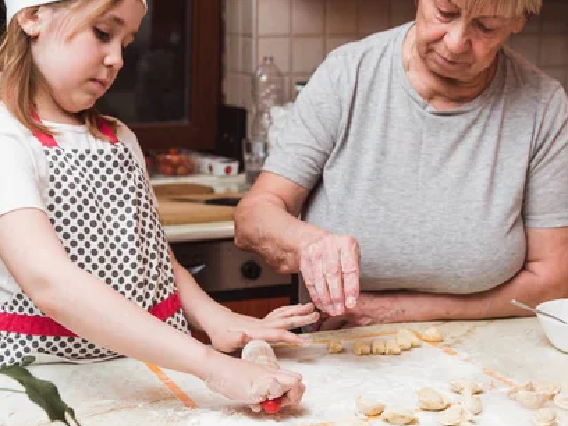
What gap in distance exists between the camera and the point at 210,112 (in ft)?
9.70

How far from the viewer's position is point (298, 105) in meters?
1.66

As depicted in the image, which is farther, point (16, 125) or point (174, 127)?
point (174, 127)

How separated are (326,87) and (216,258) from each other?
2.47 ft

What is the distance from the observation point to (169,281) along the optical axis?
1486 millimetres

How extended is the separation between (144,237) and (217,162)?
1.38 meters

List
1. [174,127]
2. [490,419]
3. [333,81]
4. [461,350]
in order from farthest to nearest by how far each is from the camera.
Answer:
1. [174,127]
2. [333,81]
3. [461,350]
4. [490,419]

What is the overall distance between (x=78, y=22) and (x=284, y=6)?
1.53m

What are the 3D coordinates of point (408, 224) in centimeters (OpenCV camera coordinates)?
(20, 2, 160)

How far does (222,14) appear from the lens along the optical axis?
9.59 ft

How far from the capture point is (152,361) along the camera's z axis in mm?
1192

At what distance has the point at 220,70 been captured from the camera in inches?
116

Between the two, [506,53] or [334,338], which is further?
[506,53]

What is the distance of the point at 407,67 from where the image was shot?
165cm

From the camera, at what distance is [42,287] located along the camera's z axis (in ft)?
3.88

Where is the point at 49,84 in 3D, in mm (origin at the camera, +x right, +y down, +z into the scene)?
(-316, -174, 1361)

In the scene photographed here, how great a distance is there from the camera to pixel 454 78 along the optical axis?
159 centimetres

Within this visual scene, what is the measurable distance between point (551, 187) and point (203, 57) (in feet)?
4.99

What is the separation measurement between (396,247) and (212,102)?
57.7 inches

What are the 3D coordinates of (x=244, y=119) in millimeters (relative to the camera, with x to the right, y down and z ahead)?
(-112, -266, 2845)

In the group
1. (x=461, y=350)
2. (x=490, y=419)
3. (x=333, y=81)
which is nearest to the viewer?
(x=490, y=419)

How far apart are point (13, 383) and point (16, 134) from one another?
1.04 feet

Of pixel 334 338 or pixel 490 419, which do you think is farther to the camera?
pixel 334 338
